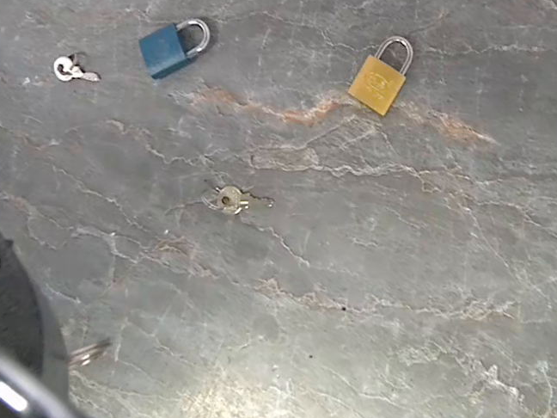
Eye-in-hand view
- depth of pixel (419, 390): 310 mm
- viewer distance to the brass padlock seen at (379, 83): 313 mm
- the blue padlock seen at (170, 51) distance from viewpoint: 348 mm
